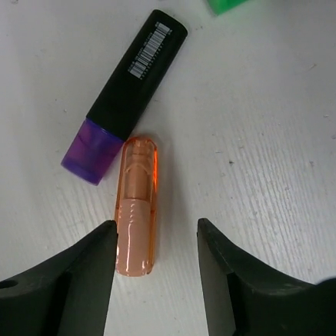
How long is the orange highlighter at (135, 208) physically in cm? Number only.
8.5
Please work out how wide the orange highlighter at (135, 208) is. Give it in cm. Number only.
2.4
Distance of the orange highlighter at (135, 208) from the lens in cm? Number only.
17.9
